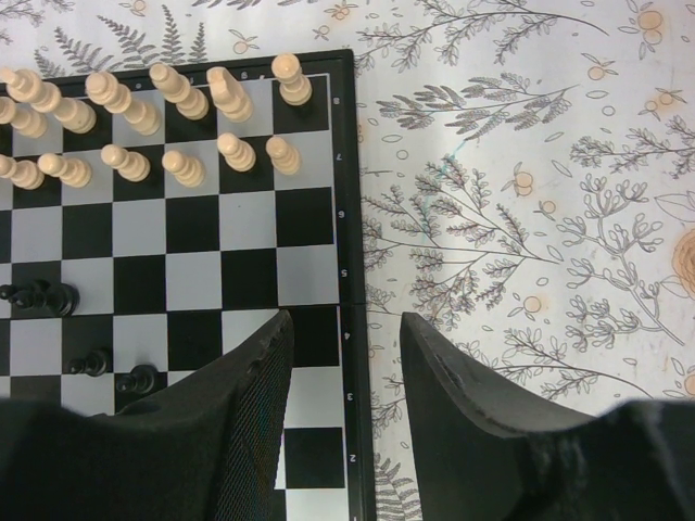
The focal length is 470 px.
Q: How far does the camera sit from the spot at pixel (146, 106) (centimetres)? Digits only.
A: 25.7
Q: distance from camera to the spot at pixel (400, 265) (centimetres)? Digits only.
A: 26.6
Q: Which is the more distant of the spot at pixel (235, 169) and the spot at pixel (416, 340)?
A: spot at pixel (235, 169)
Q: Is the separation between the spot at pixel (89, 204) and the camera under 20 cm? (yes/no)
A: no
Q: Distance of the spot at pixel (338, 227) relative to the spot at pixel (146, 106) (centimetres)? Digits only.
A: 12.4
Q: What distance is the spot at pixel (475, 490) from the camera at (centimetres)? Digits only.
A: 6.1
